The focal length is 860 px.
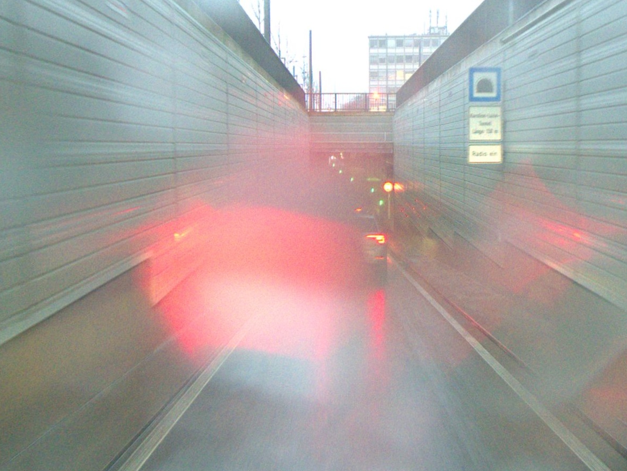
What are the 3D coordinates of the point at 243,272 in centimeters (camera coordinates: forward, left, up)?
(1697, 136, -68)

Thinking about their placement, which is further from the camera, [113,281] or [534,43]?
[534,43]

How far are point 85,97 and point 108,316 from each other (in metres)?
1.81

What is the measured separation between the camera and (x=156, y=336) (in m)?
9.15

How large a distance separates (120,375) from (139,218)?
1495 millimetres

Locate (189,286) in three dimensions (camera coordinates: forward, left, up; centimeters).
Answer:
(1103, 156, -61)

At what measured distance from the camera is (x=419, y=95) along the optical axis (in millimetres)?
14925

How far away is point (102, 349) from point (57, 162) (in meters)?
1.78

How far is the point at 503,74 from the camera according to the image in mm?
14738

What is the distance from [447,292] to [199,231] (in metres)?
5.00

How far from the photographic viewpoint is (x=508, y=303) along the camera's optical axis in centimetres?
1481

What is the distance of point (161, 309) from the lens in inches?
363

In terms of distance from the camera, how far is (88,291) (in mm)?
6669

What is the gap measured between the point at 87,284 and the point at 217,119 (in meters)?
7.26

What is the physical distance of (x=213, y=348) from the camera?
369 inches

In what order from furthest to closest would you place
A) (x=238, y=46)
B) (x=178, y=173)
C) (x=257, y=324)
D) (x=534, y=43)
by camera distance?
(x=238, y=46) → (x=534, y=43) → (x=257, y=324) → (x=178, y=173)

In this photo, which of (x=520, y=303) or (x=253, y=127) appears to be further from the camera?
(x=253, y=127)

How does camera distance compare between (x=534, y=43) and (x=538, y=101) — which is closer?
(x=538, y=101)

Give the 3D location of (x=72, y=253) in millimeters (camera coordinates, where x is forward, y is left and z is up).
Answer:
(6280, 1712, -124)

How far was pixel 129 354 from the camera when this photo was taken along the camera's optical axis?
8.03 metres

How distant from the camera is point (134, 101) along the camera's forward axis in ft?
26.6

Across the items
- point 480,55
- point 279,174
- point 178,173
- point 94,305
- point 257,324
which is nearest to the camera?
point 94,305

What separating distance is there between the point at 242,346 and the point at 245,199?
770 cm
